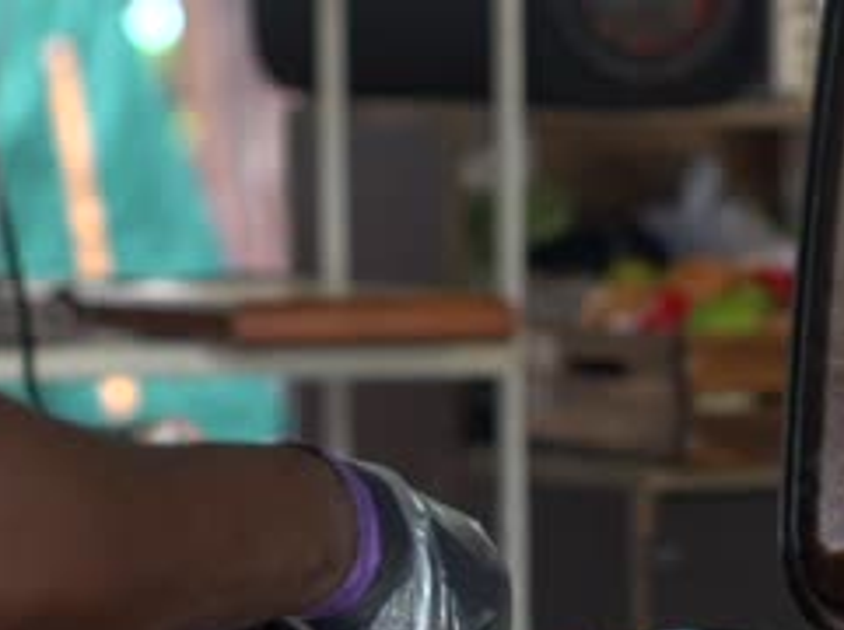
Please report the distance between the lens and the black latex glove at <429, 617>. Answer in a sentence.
The camera is separated from the black latex glove at <429, 617> by 225 cm.
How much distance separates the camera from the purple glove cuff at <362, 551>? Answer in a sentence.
The distance from the camera to the purple glove cuff at <362, 551> comes out to 223 cm.
